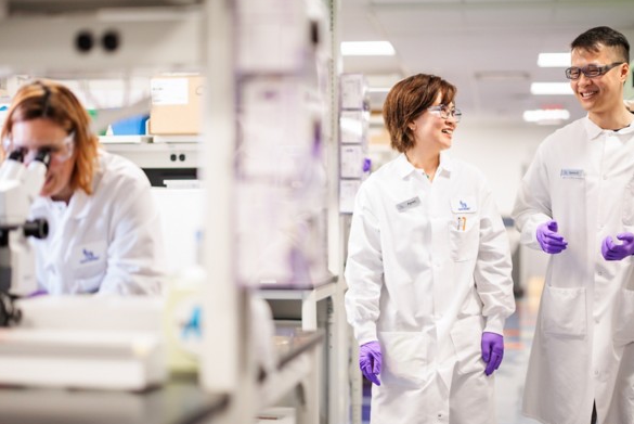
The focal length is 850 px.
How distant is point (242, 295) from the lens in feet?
4.54

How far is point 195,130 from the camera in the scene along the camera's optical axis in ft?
11.6

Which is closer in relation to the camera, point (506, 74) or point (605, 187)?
point (605, 187)

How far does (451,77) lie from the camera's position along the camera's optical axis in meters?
10.4

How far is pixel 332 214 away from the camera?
3886mm

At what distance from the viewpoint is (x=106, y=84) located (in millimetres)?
2287

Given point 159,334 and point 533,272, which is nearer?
point 159,334

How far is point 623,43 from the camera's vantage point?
115 inches

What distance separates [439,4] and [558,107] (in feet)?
21.1

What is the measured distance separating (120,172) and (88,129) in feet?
0.64

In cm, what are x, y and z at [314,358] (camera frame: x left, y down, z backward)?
(1, 35, -200)

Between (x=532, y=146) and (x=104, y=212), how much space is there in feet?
45.1

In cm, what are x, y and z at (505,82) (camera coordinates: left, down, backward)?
(-241, -165, -1076)

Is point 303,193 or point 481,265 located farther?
point 481,265

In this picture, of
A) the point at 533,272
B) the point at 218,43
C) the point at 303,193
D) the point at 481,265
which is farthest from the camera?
the point at 533,272

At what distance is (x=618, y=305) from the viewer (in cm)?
283

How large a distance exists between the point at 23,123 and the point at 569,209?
1.83 metres

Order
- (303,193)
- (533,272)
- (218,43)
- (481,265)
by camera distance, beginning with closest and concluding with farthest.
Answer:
(218,43), (303,193), (481,265), (533,272)

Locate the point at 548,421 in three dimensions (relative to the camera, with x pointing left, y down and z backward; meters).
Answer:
(-0.81, 0.73, -2.93)

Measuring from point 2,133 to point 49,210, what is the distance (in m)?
0.37

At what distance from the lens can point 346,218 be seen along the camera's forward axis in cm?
441

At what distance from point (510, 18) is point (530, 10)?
0.32 meters

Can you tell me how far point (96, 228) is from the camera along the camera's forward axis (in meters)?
2.47
